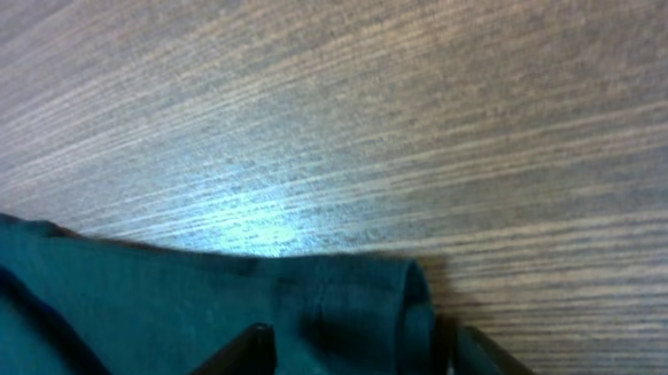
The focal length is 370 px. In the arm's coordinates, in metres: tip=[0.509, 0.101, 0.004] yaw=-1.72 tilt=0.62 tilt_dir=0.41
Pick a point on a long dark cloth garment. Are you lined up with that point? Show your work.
Long dark cloth garment: at (152, 305)
Spot straight below the gripper: (374, 333)
Offset right in the image ≈ -0.091 m
Offset up in the image ≈ 0.000 m
Image right, in the arm's axes = (cos(yaw), sin(yaw)) = (cos(-1.72), sin(-1.72)) = (-0.149, -0.989)
Image up, in the arm's axes = (-sin(yaw), cos(yaw)) = (0.989, -0.149)
Move = offset right × image right + offset up × image up = -0.091 × (-0.149, -0.989) + 0.000 × (0.989, -0.149) = (0.014, 0.090) m
New position = tip + move = (0.509, 0.101) + (0.014, 0.090) = (0.523, 0.191) m
Length of the move = √(0.014² + 0.090²) = 0.091 m
Lined up (within 0.02 m)? 0.091 ≥ 0.02, so no
